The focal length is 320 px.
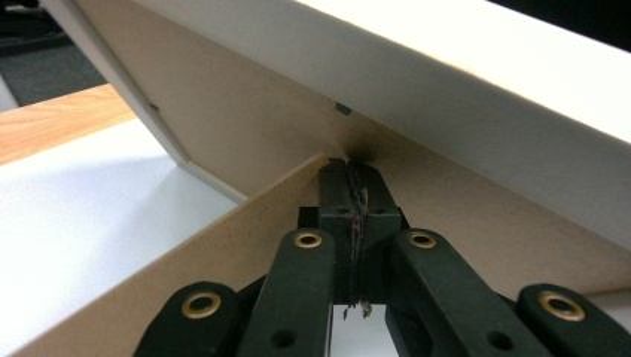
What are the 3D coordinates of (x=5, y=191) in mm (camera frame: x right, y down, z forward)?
(-224, 9, 232)

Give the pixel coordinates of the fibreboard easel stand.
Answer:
(185, 253)

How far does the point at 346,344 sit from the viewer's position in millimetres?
201

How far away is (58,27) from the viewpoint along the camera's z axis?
1.532m

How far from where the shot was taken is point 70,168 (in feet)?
0.831

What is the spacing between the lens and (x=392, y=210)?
0.083 metres

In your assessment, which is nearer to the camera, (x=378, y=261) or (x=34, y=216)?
(x=378, y=261)

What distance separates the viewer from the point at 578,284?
129 mm

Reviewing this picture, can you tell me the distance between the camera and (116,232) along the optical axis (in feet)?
0.735

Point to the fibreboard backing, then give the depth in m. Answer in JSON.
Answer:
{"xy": [298, 125], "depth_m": 0.135}

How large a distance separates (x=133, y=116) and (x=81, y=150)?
0.077m

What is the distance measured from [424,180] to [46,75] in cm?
170.4

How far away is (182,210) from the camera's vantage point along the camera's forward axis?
24.5cm

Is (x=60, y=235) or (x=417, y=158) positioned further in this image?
(x=60, y=235)

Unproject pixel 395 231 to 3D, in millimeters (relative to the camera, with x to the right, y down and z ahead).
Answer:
(20, 13, 82)

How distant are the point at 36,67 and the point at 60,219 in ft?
5.134

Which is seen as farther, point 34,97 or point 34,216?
point 34,97

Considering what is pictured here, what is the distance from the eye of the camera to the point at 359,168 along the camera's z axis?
0.111 meters

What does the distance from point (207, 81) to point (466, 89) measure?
118mm
